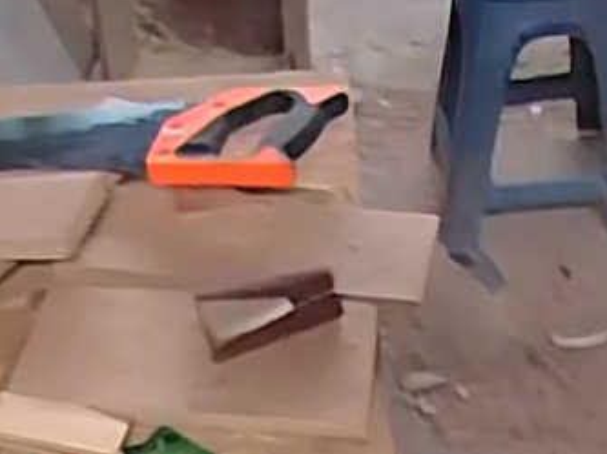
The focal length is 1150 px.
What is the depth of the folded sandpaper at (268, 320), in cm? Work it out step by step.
Opposite edges: (202, 331), (334, 285)
True span ≈ 9.9 cm
Apparent span = sqrt((334 - 202)^2 + (331 - 285)^2) = 140 px
Depth = focal length * true span / apparent span = 1150 * 9.9 / 140 = 81.3 cm
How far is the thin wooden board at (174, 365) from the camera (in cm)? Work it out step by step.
Opposite edges: (21, 351), (374, 374)
True span ≈ 25.0 cm
Apparent span = sqrt((374 - 21)^2 + (374 - 351)^2) = 354 px
Depth = focal length * true span / apparent span = 1150 * 25.0 / 354 = 81.2 cm
